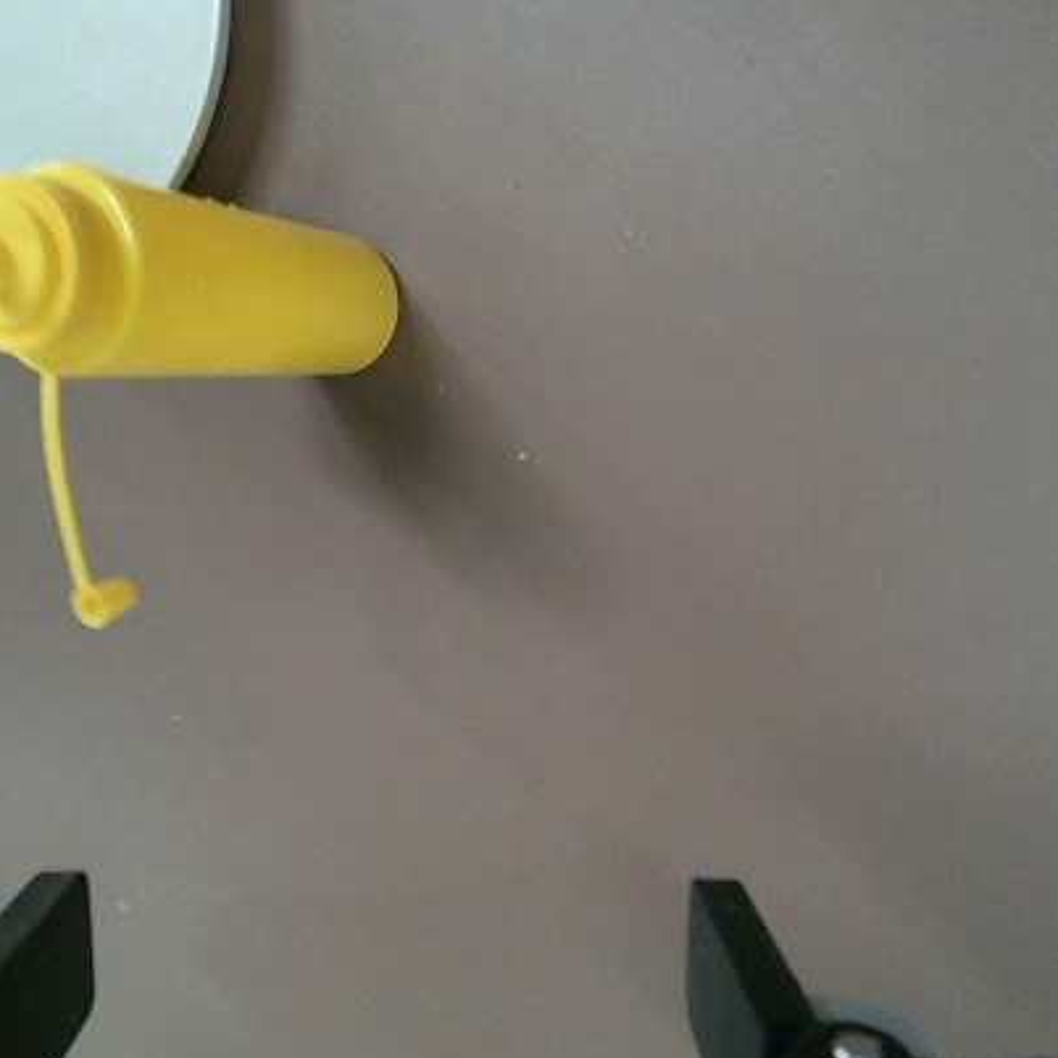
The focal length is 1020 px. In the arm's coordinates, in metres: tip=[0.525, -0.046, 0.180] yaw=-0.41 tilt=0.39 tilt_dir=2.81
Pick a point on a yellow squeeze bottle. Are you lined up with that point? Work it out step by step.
Yellow squeeze bottle: pixel (88, 275)
Going straight down, the gripper lands at: (643, 635)
Offset right in the picture ≈ -0.087 m
Offset up in the picture ≈ 0.106 m
Picture right, in the arm's axes = (cos(yaw), sin(yaw)) = (cos(-0.41), sin(-0.41)) = (0.917, -0.399)
Picture up, in the arm's axes = (-sin(yaw), cos(yaw)) = (0.399, 0.917)
Move = offset right × picture right + offset up × picture up = -0.087 × (0.917, -0.399) + 0.106 × (0.399, 0.917) = (-0.037, 0.132) m
Target = tip + move = (0.525, -0.046) + (-0.037, 0.132) = (0.488, 0.086) m
Length of the move = √((-0.037)² + 0.132²) = 0.137 m
Lined up (within 0.02 m)? 0.137 ≥ 0.02, so no
